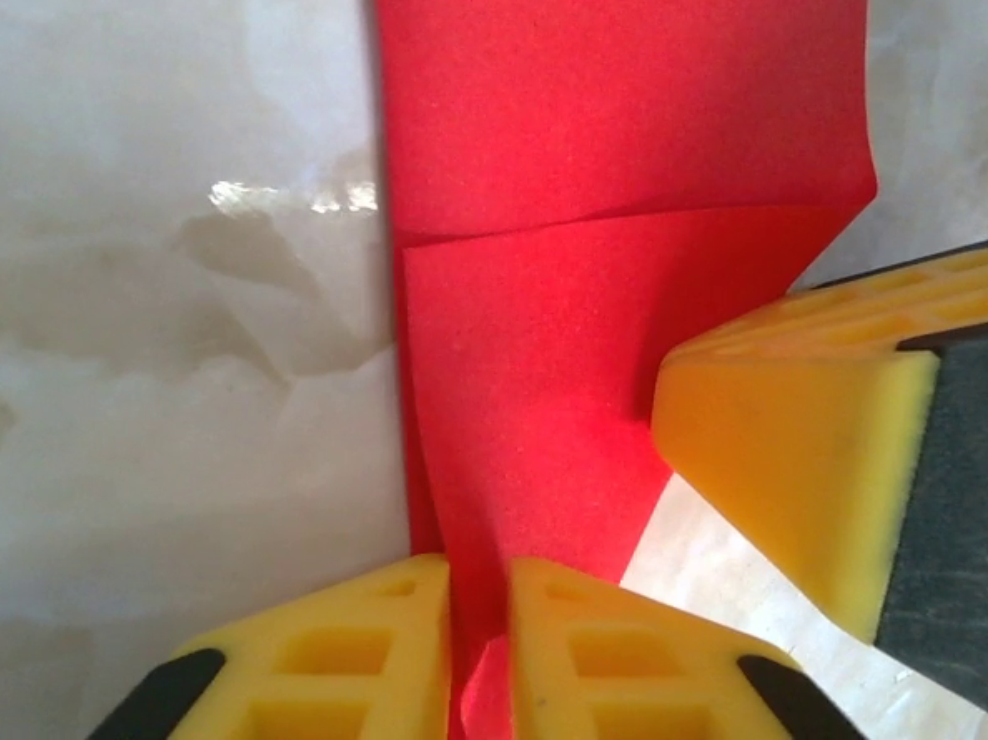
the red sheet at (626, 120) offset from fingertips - right: 0.8 inches, up: 2.4 inches, forward: 1.1 inches
